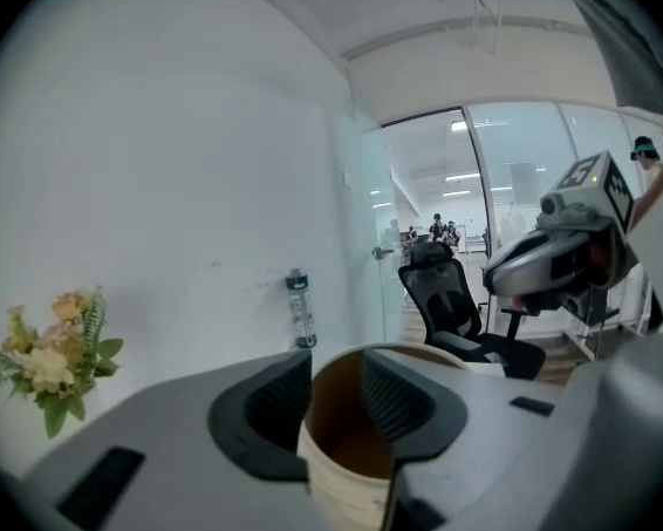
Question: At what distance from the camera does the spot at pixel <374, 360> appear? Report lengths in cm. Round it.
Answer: approx. 9 cm

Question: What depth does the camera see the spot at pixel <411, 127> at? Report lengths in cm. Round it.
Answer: approx. 224 cm

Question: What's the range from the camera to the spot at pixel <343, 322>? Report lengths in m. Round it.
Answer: approx. 0.85 m

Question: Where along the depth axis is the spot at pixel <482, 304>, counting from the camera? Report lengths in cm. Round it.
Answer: approx. 201 cm

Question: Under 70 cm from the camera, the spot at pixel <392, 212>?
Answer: no

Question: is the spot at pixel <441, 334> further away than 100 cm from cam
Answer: no

